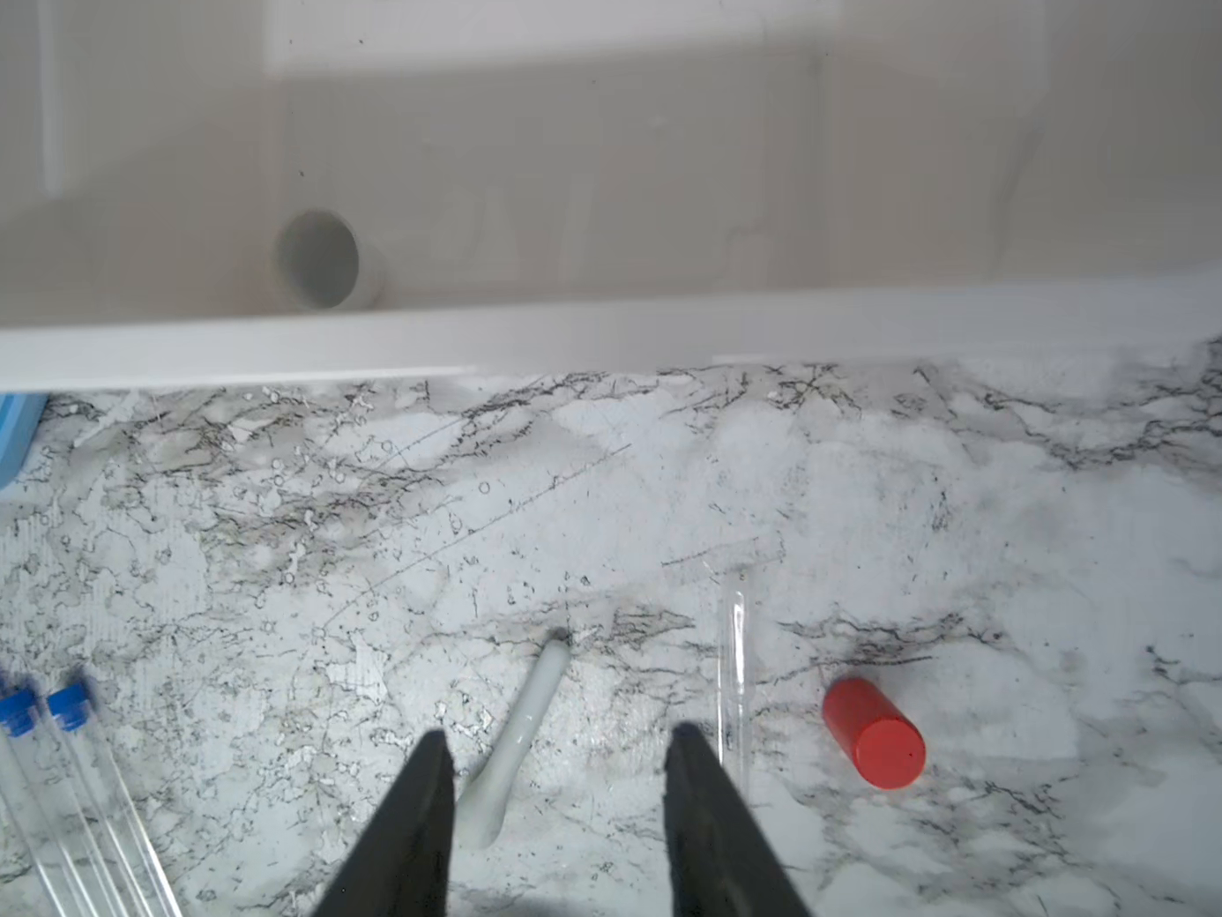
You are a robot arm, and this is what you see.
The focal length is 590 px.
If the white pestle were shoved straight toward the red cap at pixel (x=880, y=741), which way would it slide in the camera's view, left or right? Right.
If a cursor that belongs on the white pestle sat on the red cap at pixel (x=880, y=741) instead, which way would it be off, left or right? Right.
